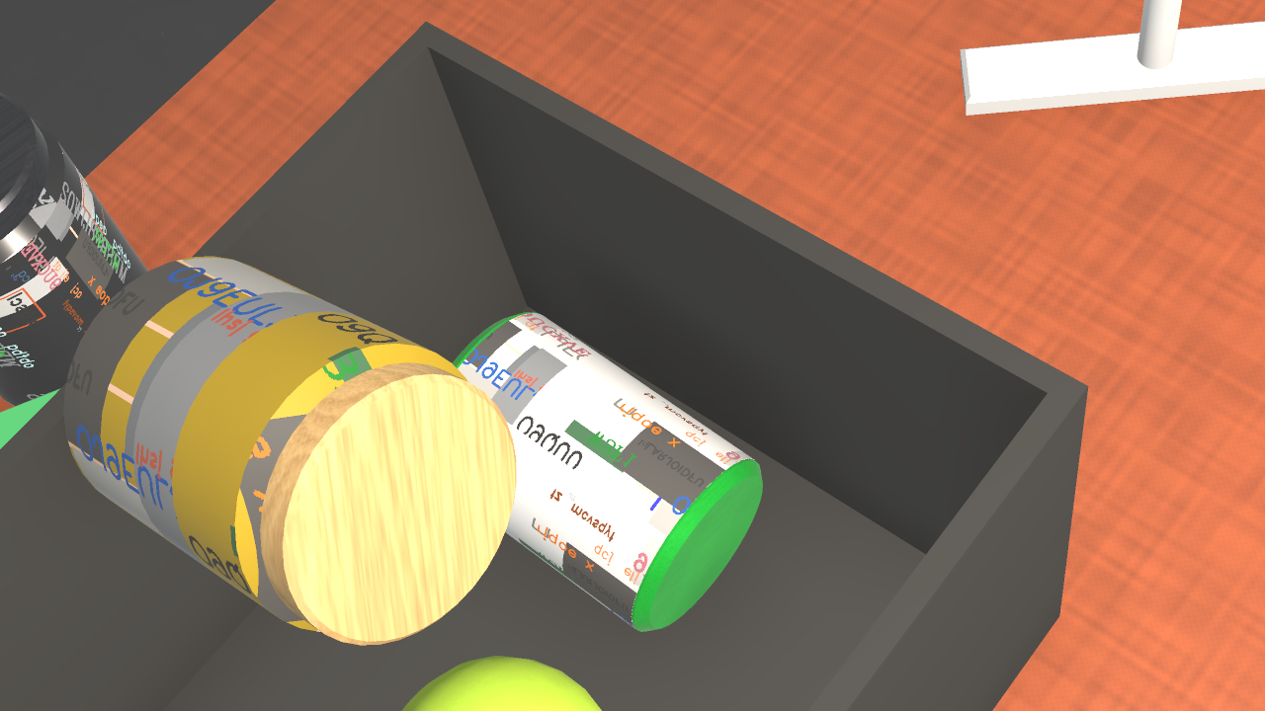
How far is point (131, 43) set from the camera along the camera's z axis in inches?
75.38

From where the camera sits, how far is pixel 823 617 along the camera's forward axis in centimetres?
66.5

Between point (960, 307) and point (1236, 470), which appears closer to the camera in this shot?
point (1236, 470)

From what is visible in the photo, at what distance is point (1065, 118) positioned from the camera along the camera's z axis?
766 millimetres

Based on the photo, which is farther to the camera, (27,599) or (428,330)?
(428,330)

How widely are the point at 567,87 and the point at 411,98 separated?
0.668 ft

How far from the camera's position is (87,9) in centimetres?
195.1

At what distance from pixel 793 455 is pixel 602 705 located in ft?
0.387

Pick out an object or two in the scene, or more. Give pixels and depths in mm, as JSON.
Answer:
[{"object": "can", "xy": [612, 473], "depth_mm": 623}]

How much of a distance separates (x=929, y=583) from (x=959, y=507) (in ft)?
0.436

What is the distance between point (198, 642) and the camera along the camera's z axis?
0.683 meters

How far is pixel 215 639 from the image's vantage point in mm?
692

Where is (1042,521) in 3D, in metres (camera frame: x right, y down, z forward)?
(0.125, 0.051, 0.551)

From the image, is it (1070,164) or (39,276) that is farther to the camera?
(1070,164)

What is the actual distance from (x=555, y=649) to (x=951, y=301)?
8.37 inches

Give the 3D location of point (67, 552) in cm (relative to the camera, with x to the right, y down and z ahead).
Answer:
(-18.6, 6.5, 59.5)

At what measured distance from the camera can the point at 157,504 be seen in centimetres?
52.2

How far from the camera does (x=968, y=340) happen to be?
524 millimetres
